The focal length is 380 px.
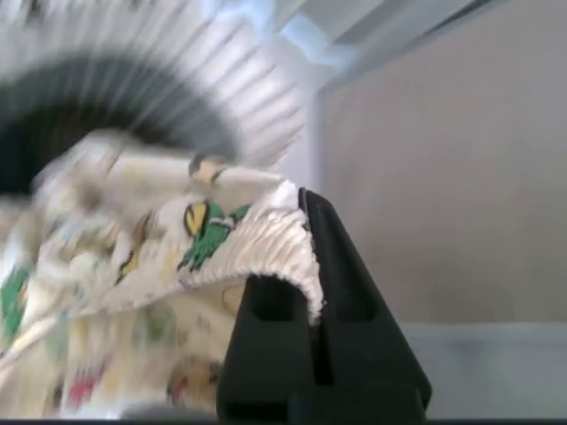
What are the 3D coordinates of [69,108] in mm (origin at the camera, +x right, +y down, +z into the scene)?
(-388, -189, 665)

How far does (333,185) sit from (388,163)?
0.630 feet

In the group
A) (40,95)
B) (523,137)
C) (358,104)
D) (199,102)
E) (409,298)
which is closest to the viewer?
(40,95)

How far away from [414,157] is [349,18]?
54.0 centimetres

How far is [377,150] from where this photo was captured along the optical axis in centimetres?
110.8

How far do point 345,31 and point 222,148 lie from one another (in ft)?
2.677

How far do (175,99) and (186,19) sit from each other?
18.6 centimetres

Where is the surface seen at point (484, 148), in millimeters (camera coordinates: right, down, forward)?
(468, -150, 903)

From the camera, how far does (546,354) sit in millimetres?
792

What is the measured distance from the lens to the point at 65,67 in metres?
0.537

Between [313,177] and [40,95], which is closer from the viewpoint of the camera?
[40,95]

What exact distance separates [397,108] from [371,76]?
0.512ft

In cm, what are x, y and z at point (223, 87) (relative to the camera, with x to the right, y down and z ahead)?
(-10.3, -21.3, 64.6)

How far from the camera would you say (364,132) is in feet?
3.777

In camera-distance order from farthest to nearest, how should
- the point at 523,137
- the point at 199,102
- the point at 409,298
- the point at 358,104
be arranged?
the point at 358,104 > the point at 409,298 > the point at 523,137 > the point at 199,102

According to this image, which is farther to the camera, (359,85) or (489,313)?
(359,85)

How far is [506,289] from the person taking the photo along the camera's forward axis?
843 millimetres

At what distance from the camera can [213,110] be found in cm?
69.2

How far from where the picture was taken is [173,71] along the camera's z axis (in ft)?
2.066

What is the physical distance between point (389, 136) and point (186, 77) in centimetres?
64.6

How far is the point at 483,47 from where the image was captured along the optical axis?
94.2 centimetres

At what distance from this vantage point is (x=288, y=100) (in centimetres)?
60.9

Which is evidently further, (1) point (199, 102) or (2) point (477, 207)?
(2) point (477, 207)
